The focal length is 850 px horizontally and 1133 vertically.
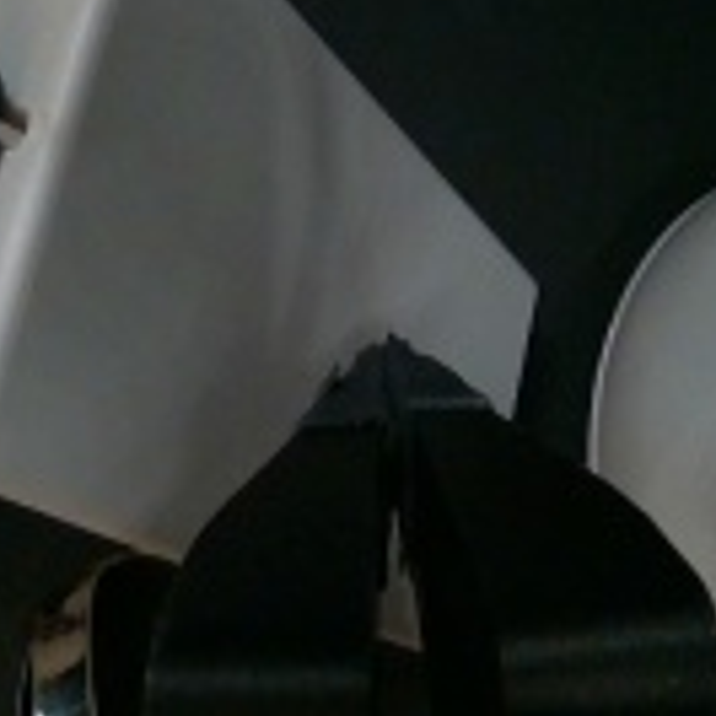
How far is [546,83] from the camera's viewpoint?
0.746 ft

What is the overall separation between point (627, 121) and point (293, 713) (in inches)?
7.24

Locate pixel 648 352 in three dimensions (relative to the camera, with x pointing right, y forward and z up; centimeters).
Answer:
(6.5, 19.0, 0.1)

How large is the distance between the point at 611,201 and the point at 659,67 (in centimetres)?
3.3

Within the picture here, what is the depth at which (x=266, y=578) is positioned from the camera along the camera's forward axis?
0.270 feet

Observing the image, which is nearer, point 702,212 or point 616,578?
point 616,578

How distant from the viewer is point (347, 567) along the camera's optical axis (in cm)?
8.4

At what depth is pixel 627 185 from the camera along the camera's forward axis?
22.1 centimetres

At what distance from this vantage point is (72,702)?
0.165 metres

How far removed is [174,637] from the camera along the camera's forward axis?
2.95 inches

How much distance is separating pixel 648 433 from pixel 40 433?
13.2 cm

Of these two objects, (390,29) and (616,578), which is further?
(390,29)

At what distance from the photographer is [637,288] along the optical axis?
19.8 centimetres

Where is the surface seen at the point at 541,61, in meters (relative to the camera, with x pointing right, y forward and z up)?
(0.050, 0.228, 0.061)

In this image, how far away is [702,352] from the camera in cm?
18.1

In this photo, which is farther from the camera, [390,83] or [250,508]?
[390,83]

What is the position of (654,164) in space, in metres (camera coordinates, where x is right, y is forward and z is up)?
(0.078, 0.221, 0.038)

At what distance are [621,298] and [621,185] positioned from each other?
0.076 feet

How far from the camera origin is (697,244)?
191mm

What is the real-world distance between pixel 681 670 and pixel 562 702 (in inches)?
0.41

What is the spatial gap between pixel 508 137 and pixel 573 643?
16.5 cm
